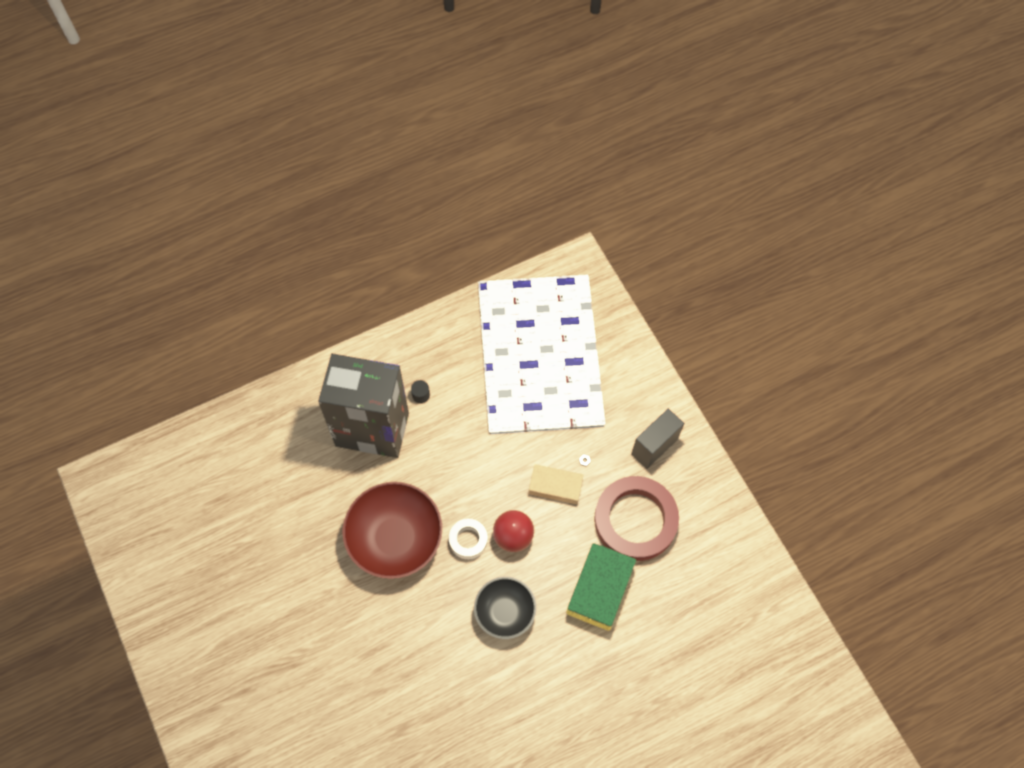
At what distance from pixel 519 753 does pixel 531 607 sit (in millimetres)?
185

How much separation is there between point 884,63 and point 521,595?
6.603 ft

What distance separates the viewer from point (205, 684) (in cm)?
149.5

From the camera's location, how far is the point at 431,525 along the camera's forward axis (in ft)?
5.130

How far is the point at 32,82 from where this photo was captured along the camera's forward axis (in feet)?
9.456

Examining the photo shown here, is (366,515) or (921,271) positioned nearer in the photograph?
(366,515)

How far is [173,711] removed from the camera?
58.30 inches

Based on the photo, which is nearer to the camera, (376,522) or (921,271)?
(376,522)

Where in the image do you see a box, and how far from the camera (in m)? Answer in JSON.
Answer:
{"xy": [364, 405], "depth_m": 1.465}

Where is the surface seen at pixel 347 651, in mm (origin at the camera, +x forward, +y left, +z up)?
(1513, 217, -353)

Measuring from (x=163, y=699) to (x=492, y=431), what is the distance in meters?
0.562

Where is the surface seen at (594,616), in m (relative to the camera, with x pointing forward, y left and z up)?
(1.500, -0.108, -0.304)

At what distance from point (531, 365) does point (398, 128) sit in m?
1.356

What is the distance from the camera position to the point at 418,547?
1564mm

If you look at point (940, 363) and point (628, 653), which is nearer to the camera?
point (628, 653)

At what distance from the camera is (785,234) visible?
107.53 inches

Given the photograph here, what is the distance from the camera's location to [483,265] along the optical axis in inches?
105.91

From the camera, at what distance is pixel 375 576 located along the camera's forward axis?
5.095ft
